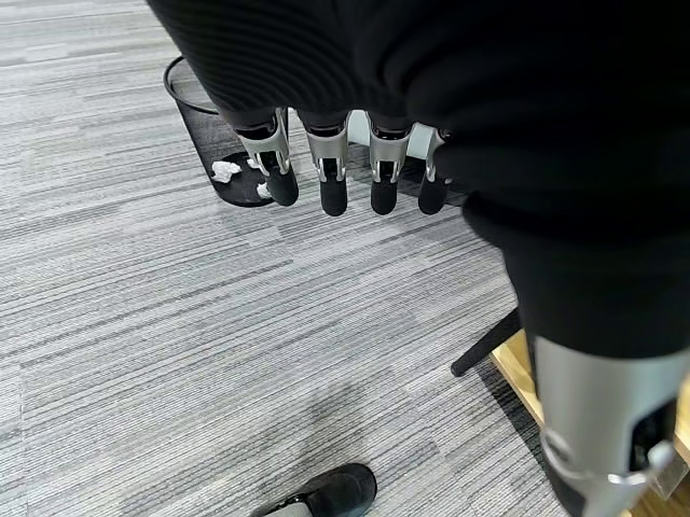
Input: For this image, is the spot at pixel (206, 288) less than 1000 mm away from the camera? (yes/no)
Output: Yes
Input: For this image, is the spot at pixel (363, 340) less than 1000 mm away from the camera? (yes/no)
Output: Yes
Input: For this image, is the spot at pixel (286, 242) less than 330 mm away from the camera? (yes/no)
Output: No
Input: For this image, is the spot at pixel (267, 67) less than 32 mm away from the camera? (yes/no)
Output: No
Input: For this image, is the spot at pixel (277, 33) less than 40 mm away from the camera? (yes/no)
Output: No
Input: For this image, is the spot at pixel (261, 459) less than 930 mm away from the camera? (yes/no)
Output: Yes
